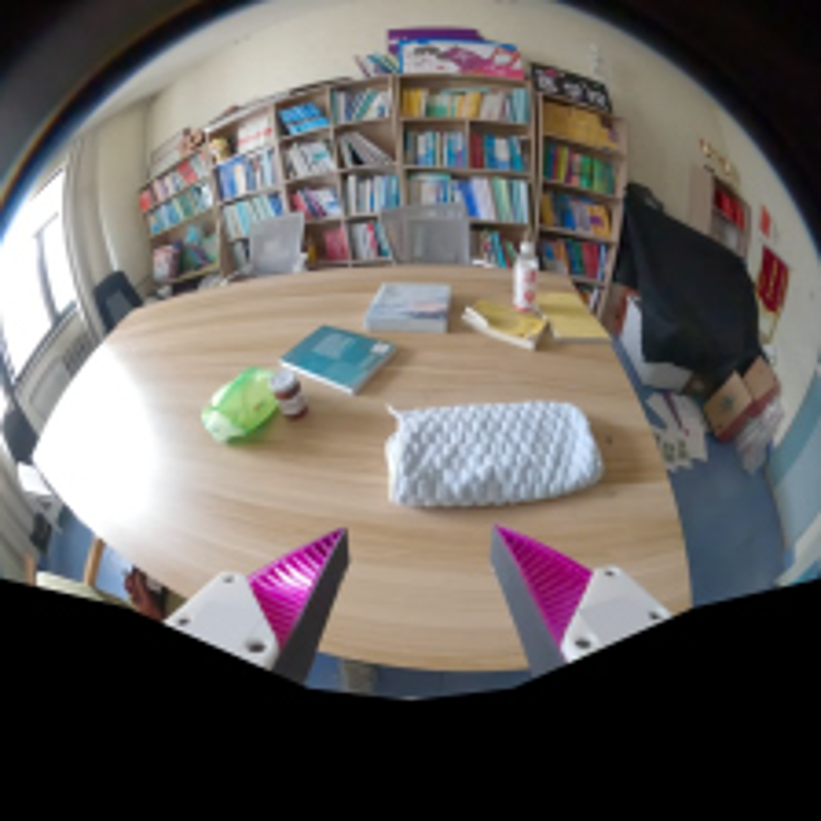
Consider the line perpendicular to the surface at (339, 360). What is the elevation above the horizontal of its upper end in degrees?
88
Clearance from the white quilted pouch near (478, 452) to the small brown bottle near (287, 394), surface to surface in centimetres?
17.4
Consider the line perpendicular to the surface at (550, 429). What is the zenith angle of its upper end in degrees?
3
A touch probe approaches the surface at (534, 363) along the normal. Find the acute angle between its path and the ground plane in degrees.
90
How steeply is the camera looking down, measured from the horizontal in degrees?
46
